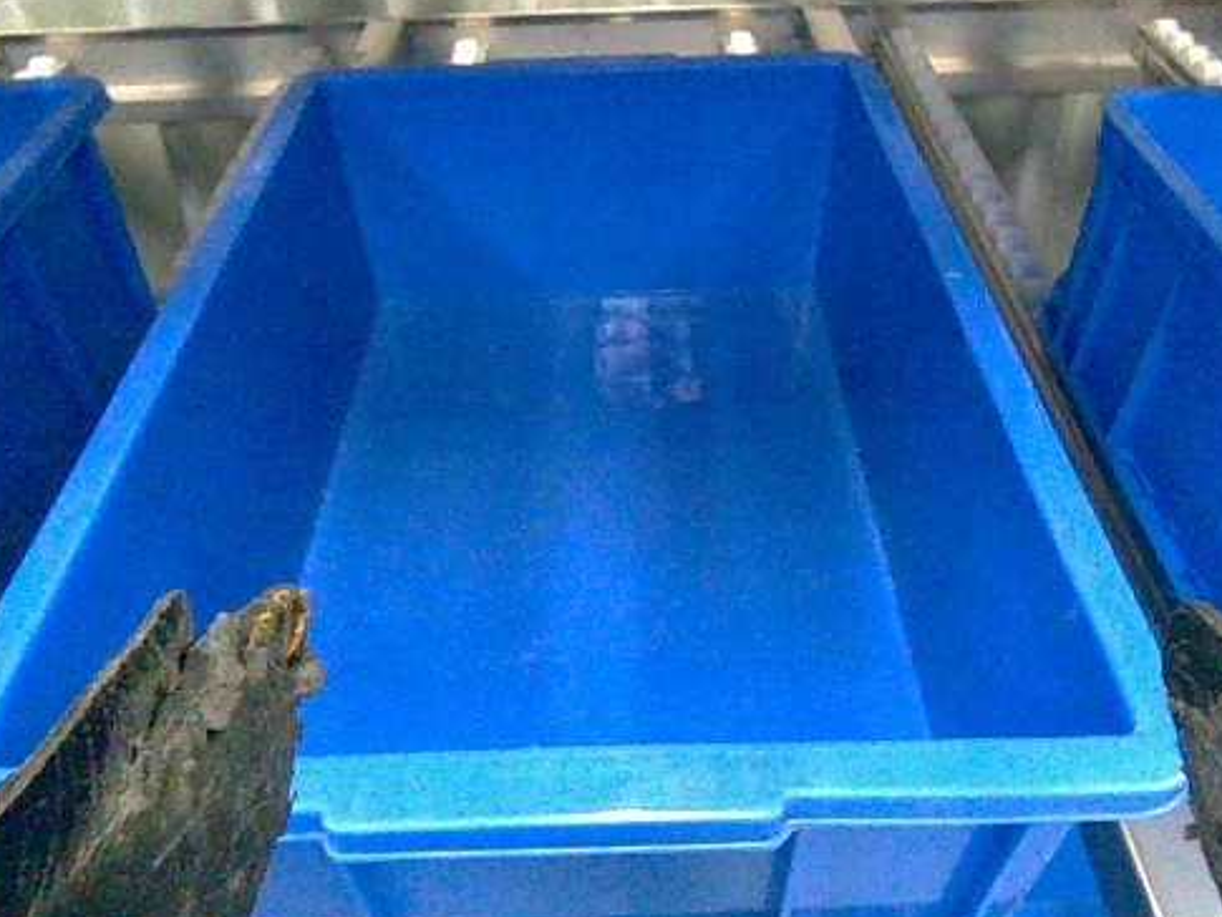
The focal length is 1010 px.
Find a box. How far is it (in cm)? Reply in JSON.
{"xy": [726, 789], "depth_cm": 26.1}
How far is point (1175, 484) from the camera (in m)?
0.505
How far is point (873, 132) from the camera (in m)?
0.593
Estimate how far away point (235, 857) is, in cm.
8.8
